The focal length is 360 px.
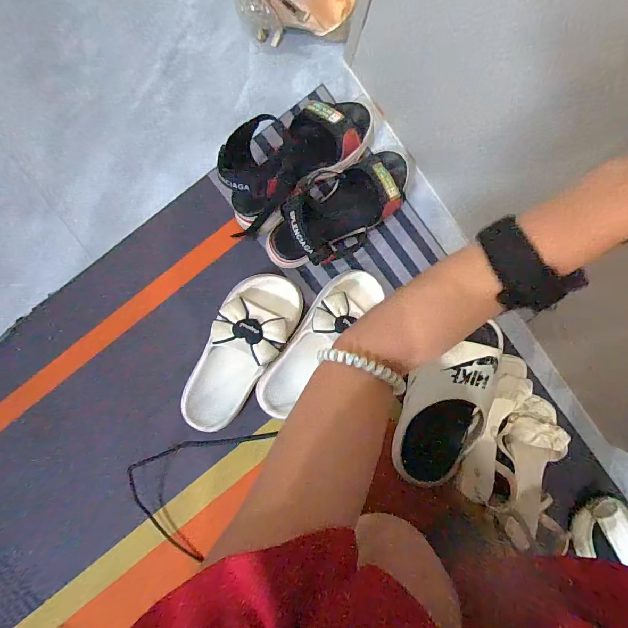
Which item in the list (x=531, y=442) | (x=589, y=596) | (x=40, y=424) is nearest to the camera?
(x=40, y=424)

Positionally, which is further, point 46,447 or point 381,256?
point 381,256

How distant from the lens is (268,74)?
54.3 centimetres

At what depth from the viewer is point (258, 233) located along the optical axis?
50.2 centimetres

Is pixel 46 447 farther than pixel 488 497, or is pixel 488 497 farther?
pixel 488 497

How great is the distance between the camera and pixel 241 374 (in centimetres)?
49.4

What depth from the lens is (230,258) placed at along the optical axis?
50.9cm

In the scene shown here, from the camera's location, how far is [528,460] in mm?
539

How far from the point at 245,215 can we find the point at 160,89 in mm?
231

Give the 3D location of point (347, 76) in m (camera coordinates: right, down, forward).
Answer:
(0.050, -0.348, 0.528)

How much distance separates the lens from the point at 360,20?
17.40 inches

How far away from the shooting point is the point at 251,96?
549 millimetres

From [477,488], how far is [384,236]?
395 mm

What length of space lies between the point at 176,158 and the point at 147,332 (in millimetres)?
263

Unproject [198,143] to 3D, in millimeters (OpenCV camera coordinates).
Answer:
(-176, -260, 549)

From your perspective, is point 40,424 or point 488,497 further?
point 488,497

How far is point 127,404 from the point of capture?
1.555ft

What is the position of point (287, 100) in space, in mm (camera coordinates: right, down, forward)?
(-41, -331, 560)

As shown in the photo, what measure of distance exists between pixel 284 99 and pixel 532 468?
0.675m

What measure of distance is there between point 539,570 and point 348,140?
61.8 cm

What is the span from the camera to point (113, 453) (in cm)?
45.5

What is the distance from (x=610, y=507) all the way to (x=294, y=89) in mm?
796

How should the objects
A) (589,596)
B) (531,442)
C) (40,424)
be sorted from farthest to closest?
1. (531,442)
2. (589,596)
3. (40,424)
